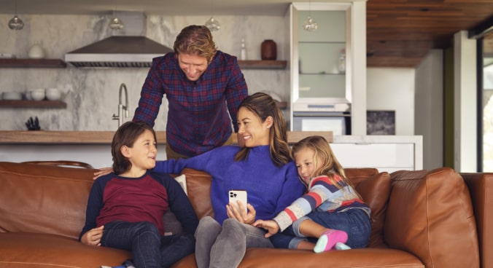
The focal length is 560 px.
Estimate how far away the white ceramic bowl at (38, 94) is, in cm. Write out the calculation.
Edge pixels: (30, 94), (45, 94)
True size ≈ 15.6 cm
Size in pixels = 45 - 30 = 15 px
Distance = focal length · true size / size in pixels = 560 · 15.6 / 15 = 582.4 cm
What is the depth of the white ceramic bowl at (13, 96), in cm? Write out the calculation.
Edge pixels: (1, 95), (22, 95)
True size ≈ 22.0 cm
Size in pixels = 22 - 1 = 21 px
Distance = focal length · true size / size in pixels = 560 · 22.0 / 21 = 586.7 cm
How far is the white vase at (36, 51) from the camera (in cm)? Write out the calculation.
Edge pixels: (28, 53), (44, 53)
True size ≈ 17.3 cm
Size in pixels = 44 - 28 = 16 px
Distance = focal length · true size / size in pixels = 560 · 17.3 / 16 = 605.5 cm
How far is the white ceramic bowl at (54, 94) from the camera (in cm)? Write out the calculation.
Edge pixels: (45, 94), (61, 94)
True size ≈ 17.4 cm
Size in pixels = 61 - 45 = 16 px
Distance = focal length · true size / size in pixels = 560 · 17.4 / 16 = 609.0 cm
